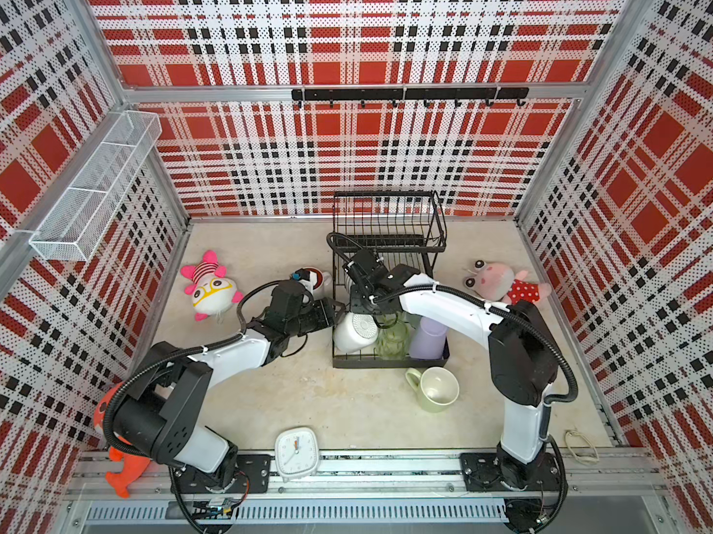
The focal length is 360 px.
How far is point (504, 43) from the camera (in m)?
0.840
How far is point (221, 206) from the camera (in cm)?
125.7
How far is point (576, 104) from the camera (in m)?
0.938
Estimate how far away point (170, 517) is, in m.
0.716
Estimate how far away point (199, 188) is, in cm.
118.2
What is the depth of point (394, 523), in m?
0.701
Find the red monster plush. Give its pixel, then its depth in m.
(133, 467), 0.740 m
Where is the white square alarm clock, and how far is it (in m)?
(297, 453), 0.753 m
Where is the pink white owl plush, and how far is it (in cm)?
(213, 294), 95.5 cm
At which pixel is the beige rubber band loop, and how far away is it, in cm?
(593, 460), 73.9 cm
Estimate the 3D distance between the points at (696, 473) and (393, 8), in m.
1.109
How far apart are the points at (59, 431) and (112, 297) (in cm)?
30.5
